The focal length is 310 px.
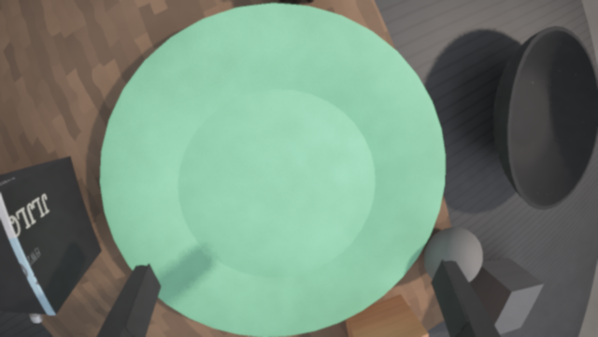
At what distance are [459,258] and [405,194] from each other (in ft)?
0.18

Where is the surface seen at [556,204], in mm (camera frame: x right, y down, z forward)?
(195, 27, 174)

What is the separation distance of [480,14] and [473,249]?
16.1cm

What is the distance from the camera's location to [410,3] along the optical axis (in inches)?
6.37

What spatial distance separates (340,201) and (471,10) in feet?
0.52

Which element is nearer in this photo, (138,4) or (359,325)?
(138,4)

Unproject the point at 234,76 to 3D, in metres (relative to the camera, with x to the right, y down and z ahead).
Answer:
(-0.033, -0.047, 0.149)

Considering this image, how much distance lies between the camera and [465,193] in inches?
8.05

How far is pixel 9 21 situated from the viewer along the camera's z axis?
0.388ft

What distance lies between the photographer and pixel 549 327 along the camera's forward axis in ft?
1.01

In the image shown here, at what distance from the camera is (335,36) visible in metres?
0.15

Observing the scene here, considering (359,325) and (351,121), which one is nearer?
(351,121)

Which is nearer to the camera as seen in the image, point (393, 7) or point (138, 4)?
point (138, 4)

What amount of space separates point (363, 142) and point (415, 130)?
0.03 m

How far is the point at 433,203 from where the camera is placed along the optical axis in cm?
18.1

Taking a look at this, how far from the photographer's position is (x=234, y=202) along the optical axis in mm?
171

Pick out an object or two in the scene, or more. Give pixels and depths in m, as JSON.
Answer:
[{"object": "block", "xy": [505, 292], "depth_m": 0.184}, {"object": "plate", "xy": [273, 169], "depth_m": 0.170}, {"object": "bowl", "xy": [547, 117], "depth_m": 0.197}, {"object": "box", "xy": [43, 238], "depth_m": 0.112}, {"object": "ball", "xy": [454, 250], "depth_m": 0.172}]

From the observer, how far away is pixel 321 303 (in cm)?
19.1
